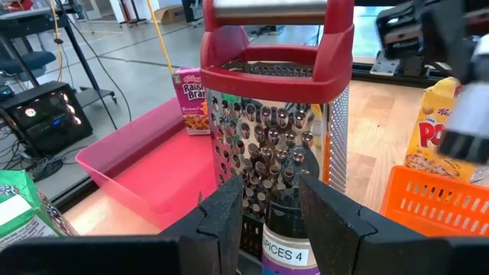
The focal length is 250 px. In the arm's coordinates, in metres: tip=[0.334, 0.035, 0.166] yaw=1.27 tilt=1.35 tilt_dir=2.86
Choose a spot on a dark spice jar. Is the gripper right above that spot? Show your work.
Dark spice jar: at (286, 248)
Going straight down, the gripper lands: below the image
Gap right in the image ≈ 0.012 m
Gap up in the image ≈ 0.021 m
Image right, in the arm's axes = (cos(yaw), sin(yaw)) = (cos(1.27), sin(1.27)) = (0.296, 0.955)
Image up, in the arm's axes = (-sin(yaw), cos(yaw)) = (-0.955, 0.296)
Move = gap right * image right + gap up * image up = 0.012 * (0.296, 0.955) + 0.021 * (-0.955, 0.296) = (-0.017, 0.018) m
Target = tip + move = (0.334, 0.035) + (-0.017, 0.018) = (0.317, 0.053) m
Distance to move = sqrt((-0.017)^2 + 0.018^2) = 0.025 m
Lined up (within 0.02 m)? 0.025 >= 0.02, so no
